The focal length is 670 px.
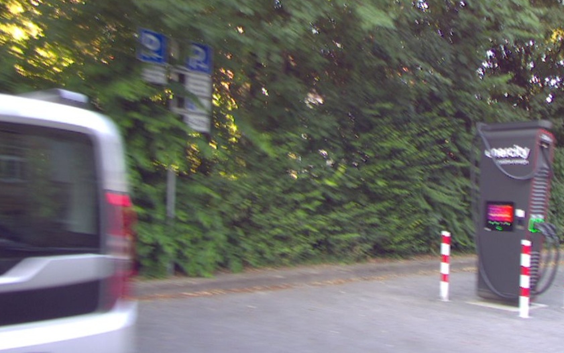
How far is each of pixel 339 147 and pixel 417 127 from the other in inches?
79.0

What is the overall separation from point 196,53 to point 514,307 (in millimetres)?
5463

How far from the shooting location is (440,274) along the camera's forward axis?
433 inches

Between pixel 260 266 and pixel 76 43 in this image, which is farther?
pixel 260 266

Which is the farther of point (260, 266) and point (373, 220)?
point (373, 220)

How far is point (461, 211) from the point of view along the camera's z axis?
13613 millimetres

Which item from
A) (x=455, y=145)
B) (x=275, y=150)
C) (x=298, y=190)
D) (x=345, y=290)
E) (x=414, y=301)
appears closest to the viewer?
(x=414, y=301)

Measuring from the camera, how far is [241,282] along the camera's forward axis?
30.2 ft

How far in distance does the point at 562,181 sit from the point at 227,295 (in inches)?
431

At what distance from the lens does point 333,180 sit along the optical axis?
10.8m

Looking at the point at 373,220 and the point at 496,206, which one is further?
the point at 373,220

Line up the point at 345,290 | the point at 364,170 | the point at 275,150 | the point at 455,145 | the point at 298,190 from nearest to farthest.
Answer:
the point at 345,290, the point at 275,150, the point at 298,190, the point at 364,170, the point at 455,145

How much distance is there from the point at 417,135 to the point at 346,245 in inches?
94.7

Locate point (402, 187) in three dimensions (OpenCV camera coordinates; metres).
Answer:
(2.19, 0.20, 12.01)

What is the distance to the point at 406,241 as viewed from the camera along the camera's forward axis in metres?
12.7

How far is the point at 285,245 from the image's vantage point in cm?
1031

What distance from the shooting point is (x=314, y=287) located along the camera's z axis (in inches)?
362

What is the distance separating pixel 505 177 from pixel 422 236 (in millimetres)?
4374

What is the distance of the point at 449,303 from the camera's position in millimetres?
8486

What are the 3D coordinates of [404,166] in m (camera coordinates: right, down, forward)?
(2.31, -0.19, 12.44)

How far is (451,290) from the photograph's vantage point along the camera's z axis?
9497 millimetres

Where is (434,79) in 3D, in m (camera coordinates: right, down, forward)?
(2.81, -1.69, 12.18)

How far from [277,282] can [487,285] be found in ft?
9.44
